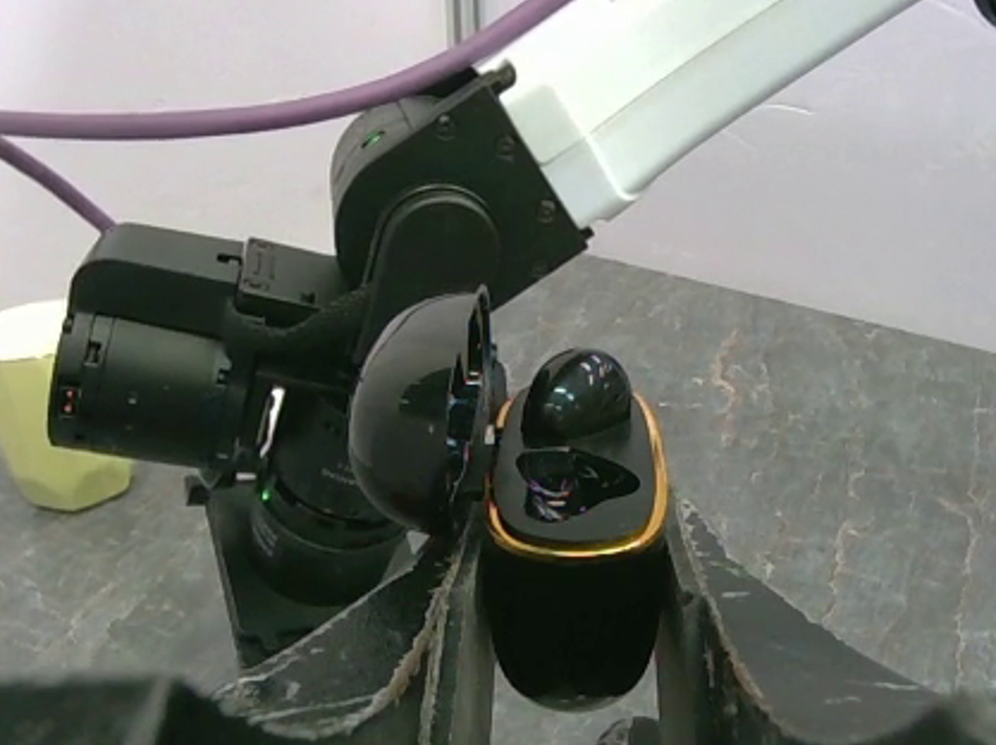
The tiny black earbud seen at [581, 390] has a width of 1.4 cm.
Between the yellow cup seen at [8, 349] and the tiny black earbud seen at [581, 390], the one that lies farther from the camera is the yellow cup.
